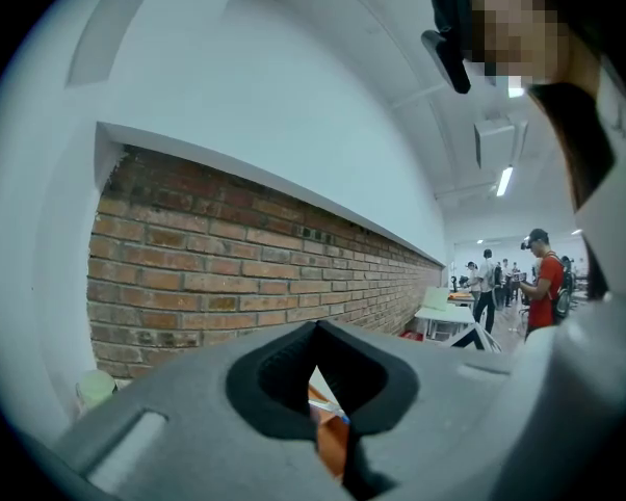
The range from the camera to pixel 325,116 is 59.1 centimetres.
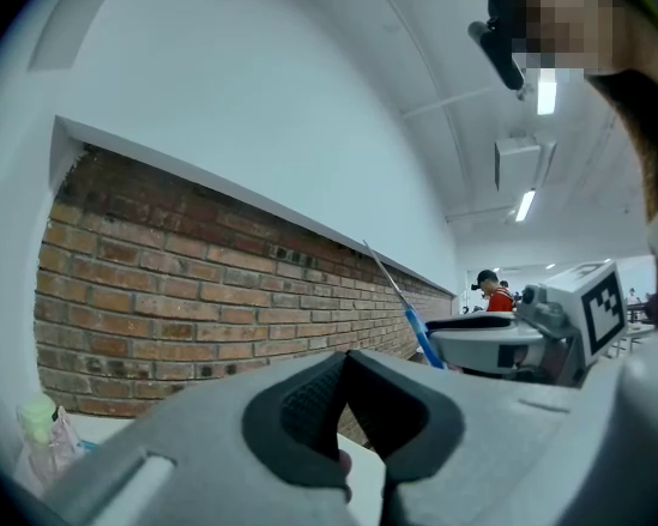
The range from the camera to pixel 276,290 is 65.7 centimetres.
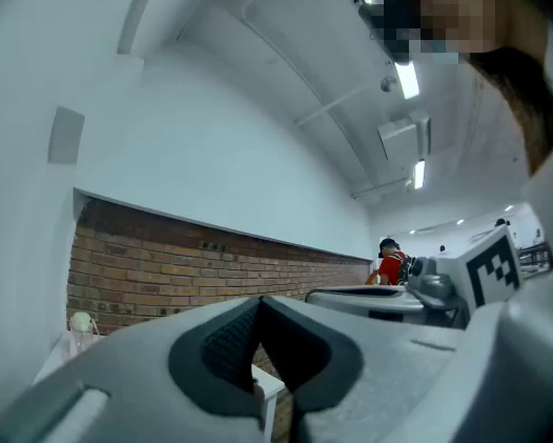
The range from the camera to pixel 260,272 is 125.7 centimetres.
